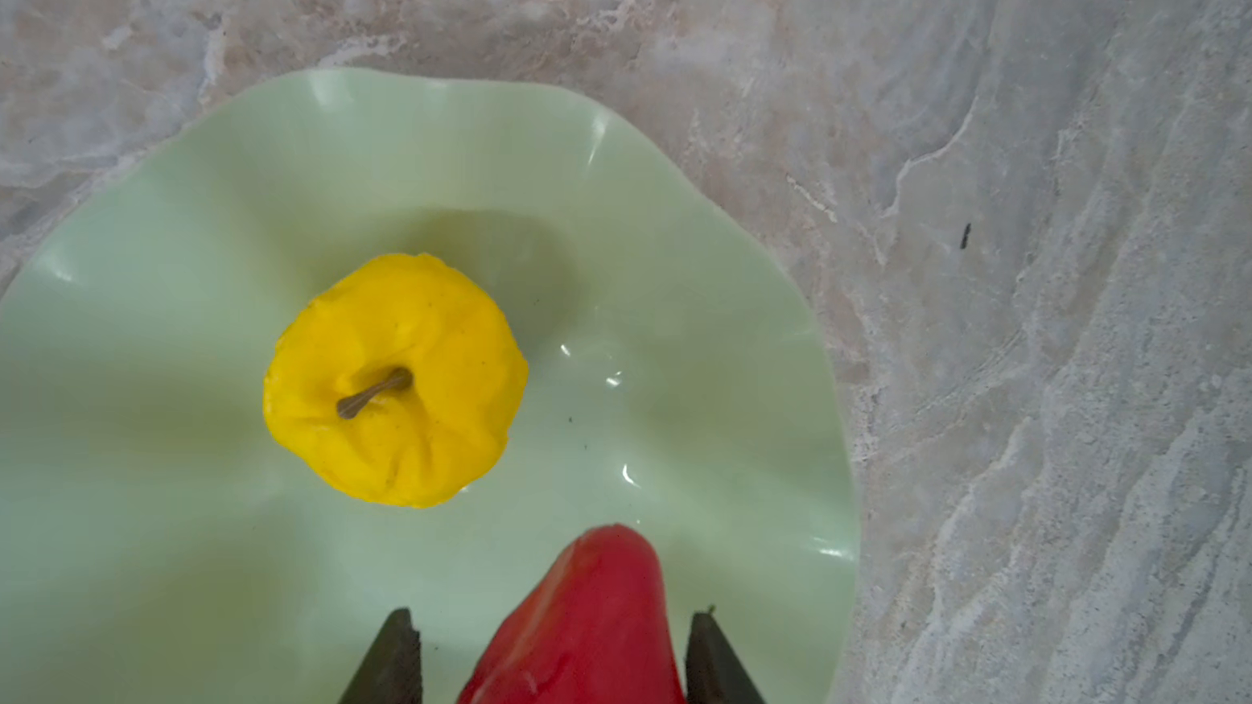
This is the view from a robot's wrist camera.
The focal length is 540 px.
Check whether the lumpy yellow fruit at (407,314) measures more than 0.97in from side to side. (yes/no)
yes
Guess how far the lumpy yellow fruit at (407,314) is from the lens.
About 13.8cm.
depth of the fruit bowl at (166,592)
Somewhere near 15.6cm.
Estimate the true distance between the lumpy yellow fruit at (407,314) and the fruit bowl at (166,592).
It's about 10.8cm.
